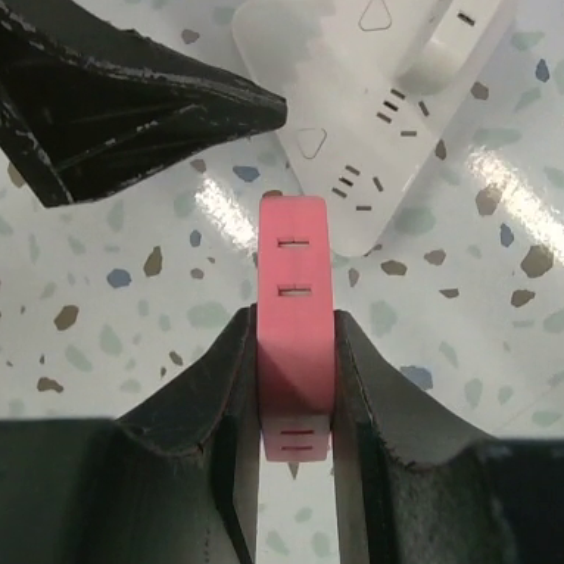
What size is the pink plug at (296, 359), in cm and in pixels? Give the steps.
Real size ≈ 6.3 cm
Opposite edges: (296, 196), (296, 461)
Size in the image = 461 - 196 = 265 px
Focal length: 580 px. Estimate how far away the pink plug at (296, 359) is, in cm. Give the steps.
Distance from the camera = focal length × real size / size in the image = 580 × 6.3 / 265 = 13.8 cm
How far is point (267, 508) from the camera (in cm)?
34.3
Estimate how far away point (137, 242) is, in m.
0.349
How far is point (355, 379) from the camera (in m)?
0.097
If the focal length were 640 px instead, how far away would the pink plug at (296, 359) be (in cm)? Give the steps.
Distance from the camera = focal length × real size / size in the image = 640 × 6.3 / 265 = 15.2 cm
